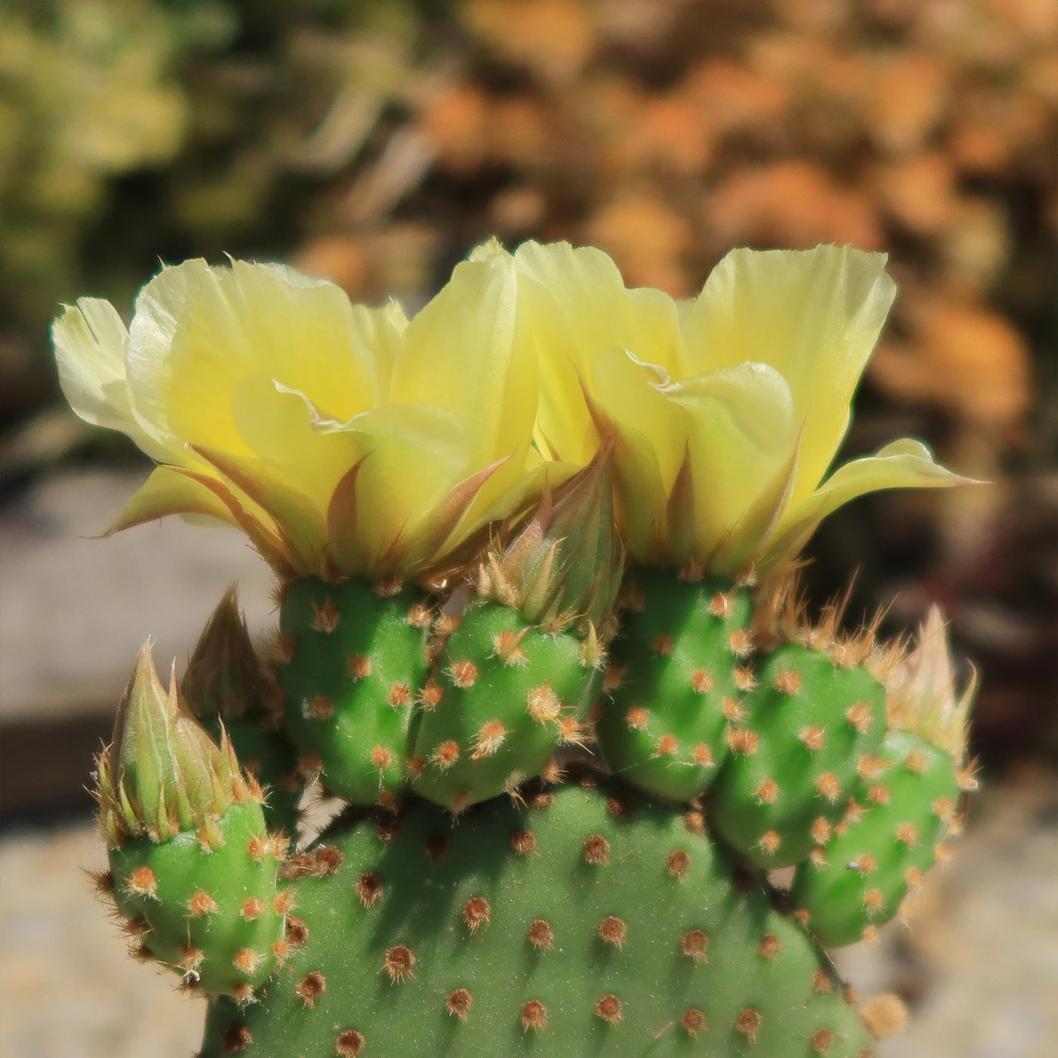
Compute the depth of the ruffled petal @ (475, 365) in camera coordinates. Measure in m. Maybe 0.276 m.
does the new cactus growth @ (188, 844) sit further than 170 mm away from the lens Yes
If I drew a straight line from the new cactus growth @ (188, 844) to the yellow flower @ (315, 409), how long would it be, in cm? Straight line: 6.6 cm.
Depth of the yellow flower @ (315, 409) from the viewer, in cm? It's 26.6 cm away.
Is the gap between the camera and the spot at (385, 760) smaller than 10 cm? No
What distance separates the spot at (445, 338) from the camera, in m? Maybe 0.276 m.
